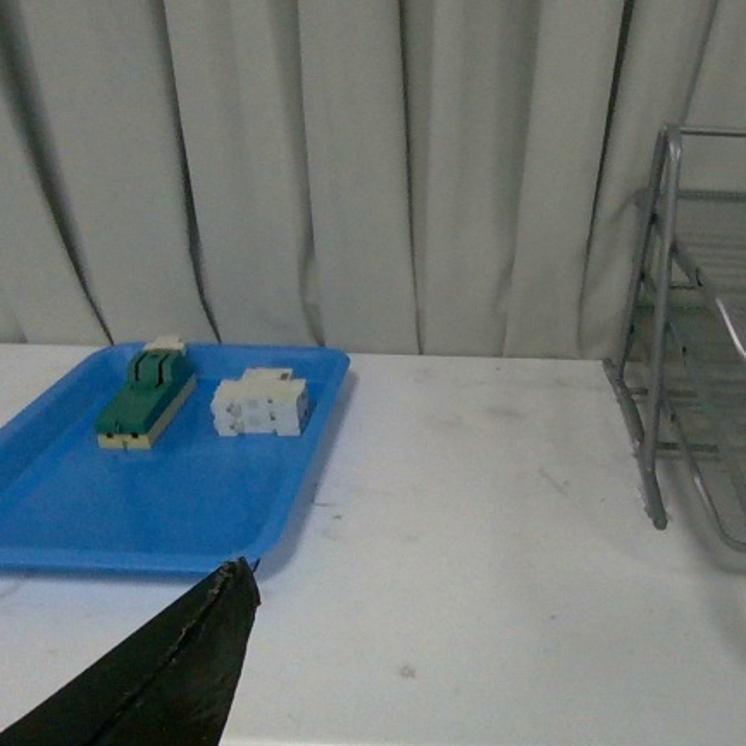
Is the white blocky component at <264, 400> narrow enough to fit between gripper fingers that open to 7 inches? Return a boolean.
Answer: True
So in this shot, is the blue tray at <38, 498> right or left of the green terminal block at <161, 383>?
Answer: Left.
Which horizontal direction in the frame leads the blue tray at <38, 498> to the white blocky component?
Answer: Right.
Do you think the green terminal block at <161, 383> is too wide for the gripper fingers if they open to 5 inches? Return a boolean.
Answer: False
In the frame, which way do you look from the green terminal block at <161, 383> to find the blue tray at <38, 498>: down or up?
Answer: Down.
